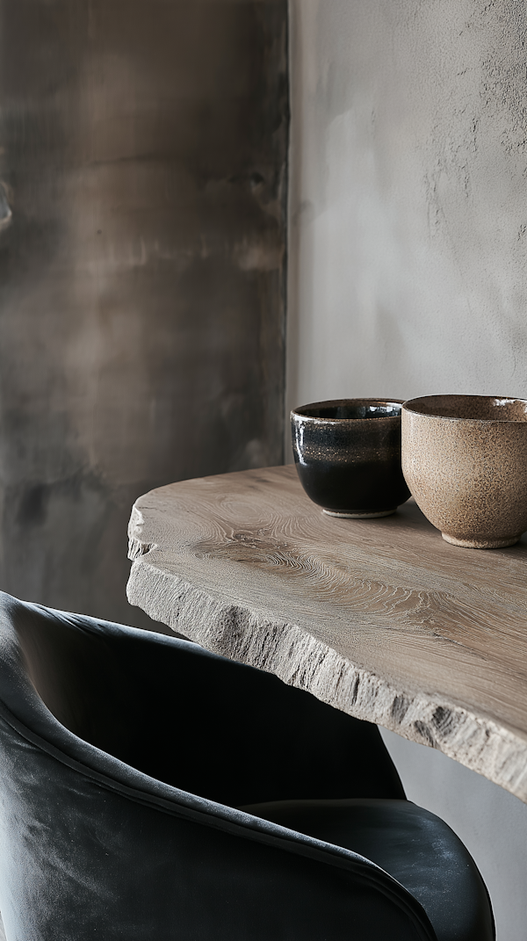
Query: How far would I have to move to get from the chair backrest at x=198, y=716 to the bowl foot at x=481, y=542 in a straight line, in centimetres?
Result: About 31.5 centimetres.
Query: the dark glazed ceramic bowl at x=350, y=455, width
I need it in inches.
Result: My estimate is 4.3 inches.
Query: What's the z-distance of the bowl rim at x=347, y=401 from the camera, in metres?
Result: Roughly 1.305 metres from the viewpoint.
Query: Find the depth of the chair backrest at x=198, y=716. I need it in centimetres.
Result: It's 120.2 centimetres away.
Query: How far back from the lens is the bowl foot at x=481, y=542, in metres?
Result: Its depth is about 1.136 metres.
